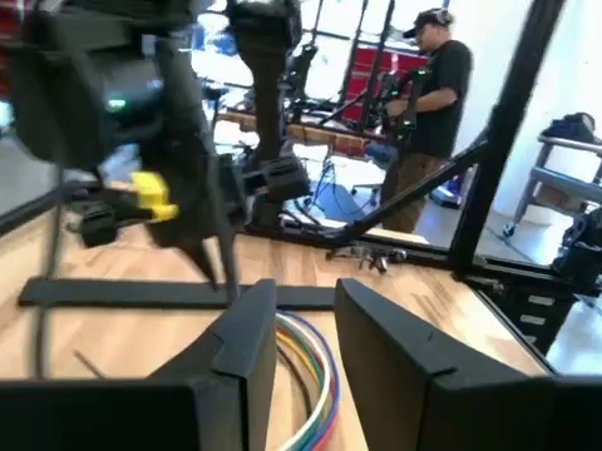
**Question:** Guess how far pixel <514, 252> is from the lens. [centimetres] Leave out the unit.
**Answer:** 318.2

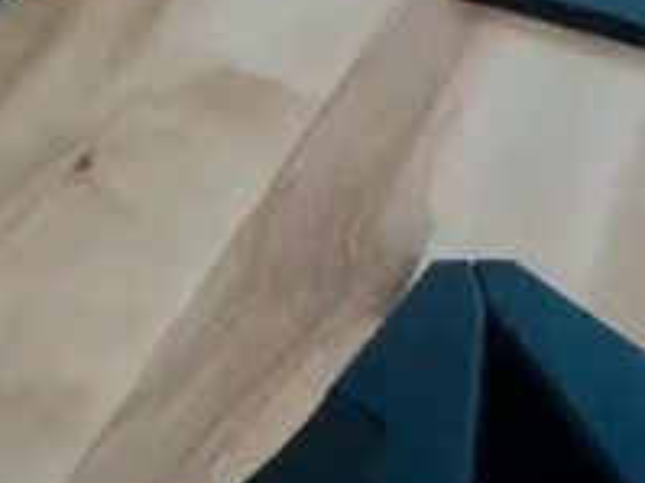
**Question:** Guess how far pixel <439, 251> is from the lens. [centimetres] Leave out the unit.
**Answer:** 27.6

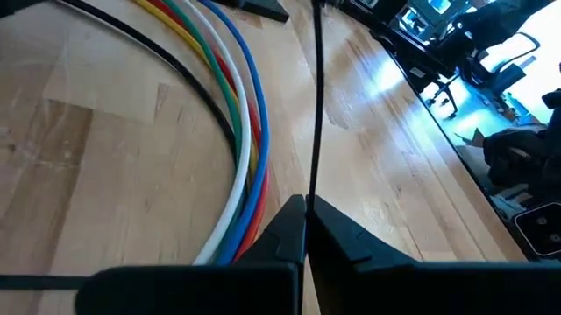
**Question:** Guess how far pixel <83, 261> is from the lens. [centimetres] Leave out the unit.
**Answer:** 8.8

